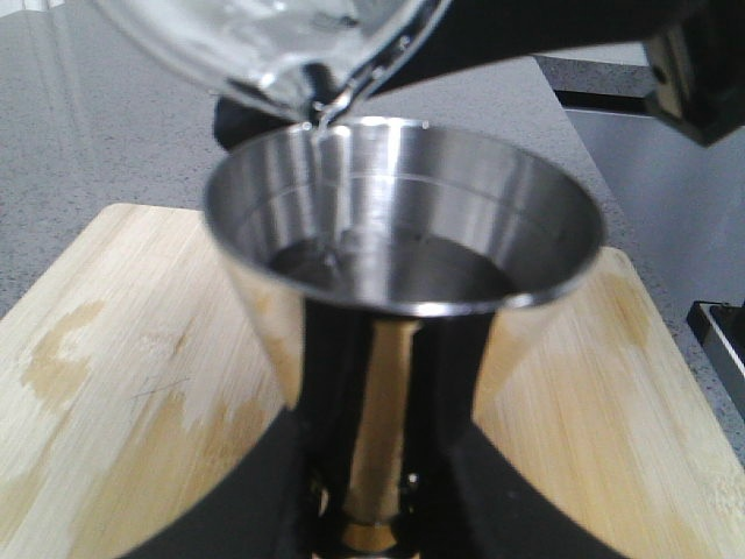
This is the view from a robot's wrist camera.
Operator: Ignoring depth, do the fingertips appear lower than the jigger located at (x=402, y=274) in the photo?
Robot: Yes
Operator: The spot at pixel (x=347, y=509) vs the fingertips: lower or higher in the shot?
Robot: Lower
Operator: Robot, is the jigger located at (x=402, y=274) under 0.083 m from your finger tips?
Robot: Yes
